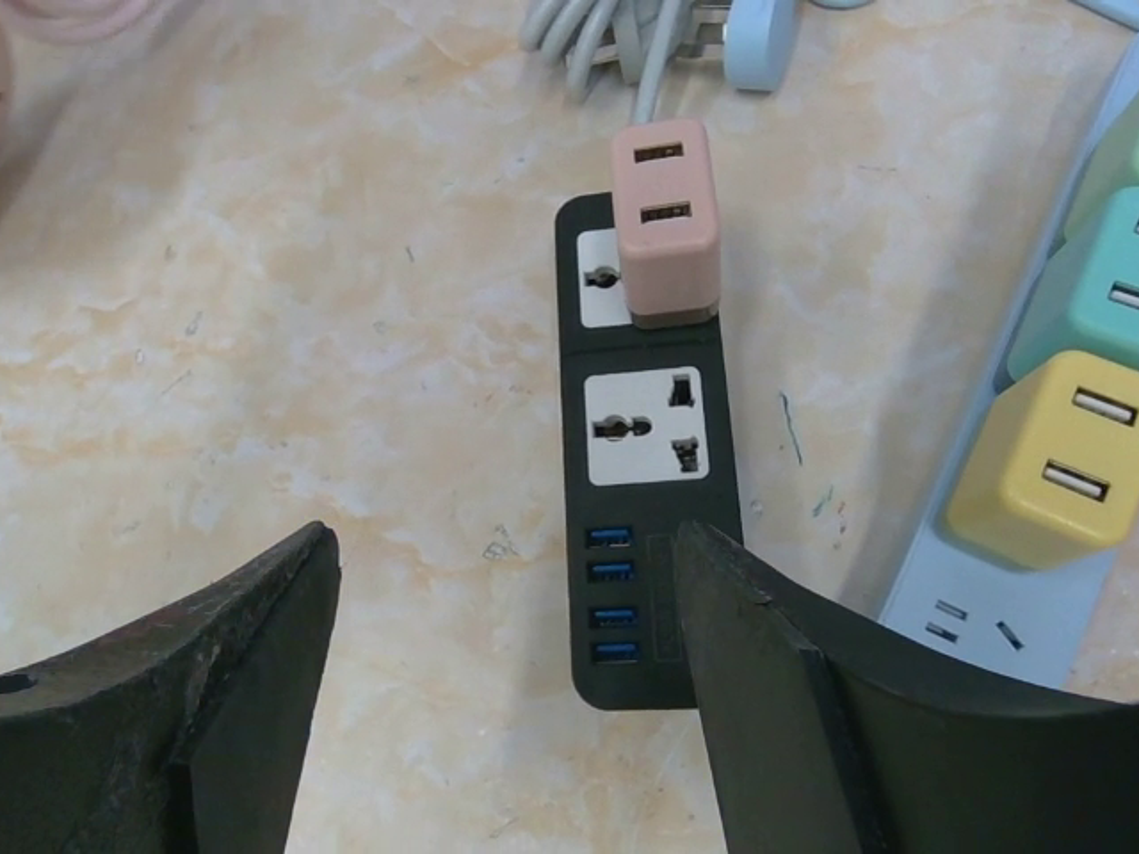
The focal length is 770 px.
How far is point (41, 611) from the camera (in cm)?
27.8
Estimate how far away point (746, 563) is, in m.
0.118
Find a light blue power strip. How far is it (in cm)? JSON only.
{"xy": [1001, 614], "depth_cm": 19.2}
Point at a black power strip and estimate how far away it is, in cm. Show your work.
Location: (623, 516)
Endpoints: (565, 454), (732, 447)
Apparent size = sqrt((732 - 565)^2 + (454 - 447)^2) = 167 px
True size: about 4.7 cm
Distance from the camera = focal length * true size / apparent size = 770 * 4.7 / 167 = 21.7 cm
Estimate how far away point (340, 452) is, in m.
0.273
